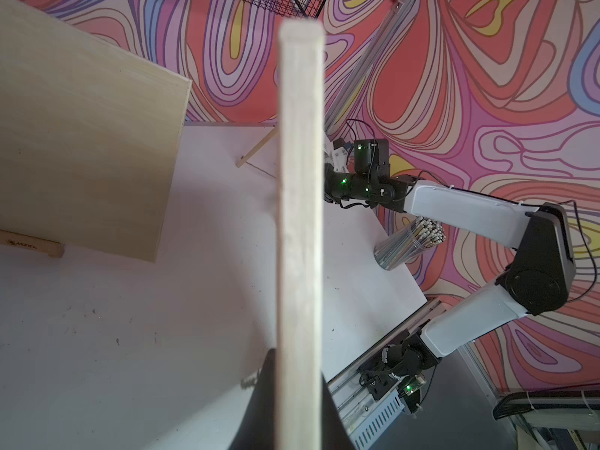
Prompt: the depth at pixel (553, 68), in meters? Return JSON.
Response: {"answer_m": 0.551}

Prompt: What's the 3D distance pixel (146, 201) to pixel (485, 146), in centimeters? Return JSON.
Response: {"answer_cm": 78.4}

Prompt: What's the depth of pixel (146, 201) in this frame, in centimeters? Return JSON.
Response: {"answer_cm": 38.0}

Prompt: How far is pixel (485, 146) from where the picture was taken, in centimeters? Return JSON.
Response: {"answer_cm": 66.5}

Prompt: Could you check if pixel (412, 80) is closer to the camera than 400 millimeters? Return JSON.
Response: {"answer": false}

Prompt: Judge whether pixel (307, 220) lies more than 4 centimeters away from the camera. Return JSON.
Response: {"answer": true}

